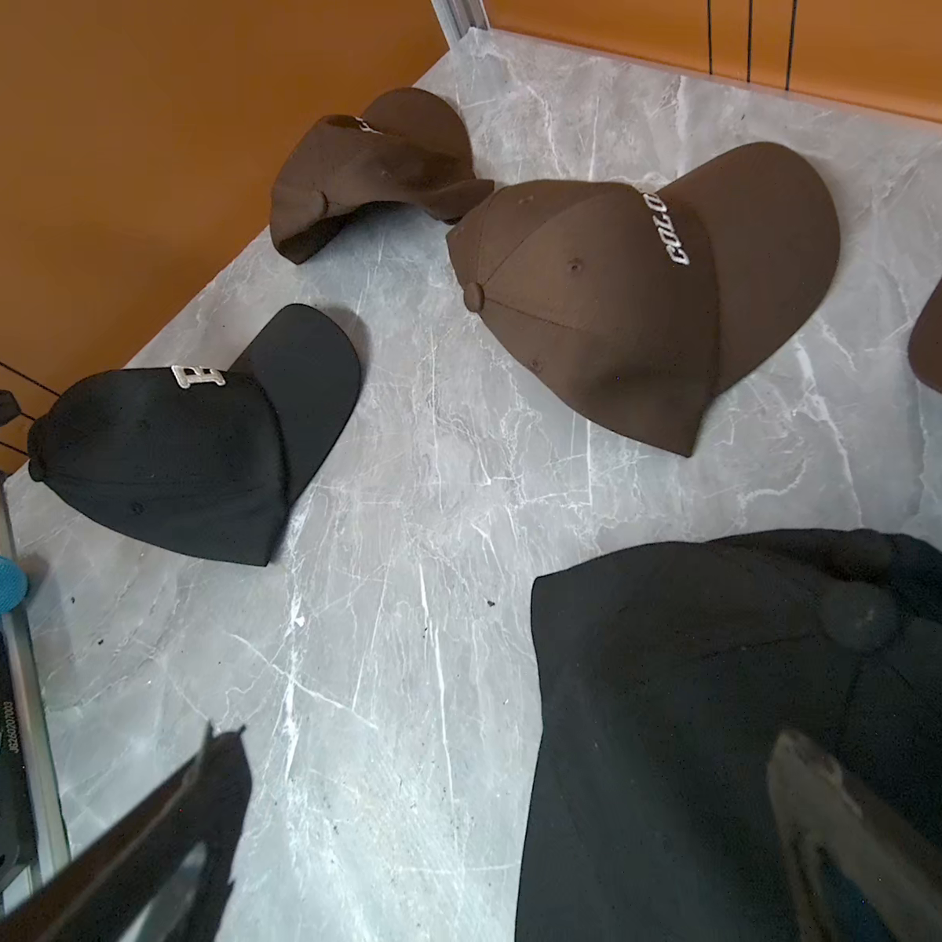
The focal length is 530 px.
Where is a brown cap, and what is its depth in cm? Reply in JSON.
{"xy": [641, 296], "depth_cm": 28.1}
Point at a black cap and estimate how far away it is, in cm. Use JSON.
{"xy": [180, 453], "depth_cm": 39.8}
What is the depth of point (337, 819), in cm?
28.9
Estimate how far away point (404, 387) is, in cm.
41.1
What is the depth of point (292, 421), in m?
0.428
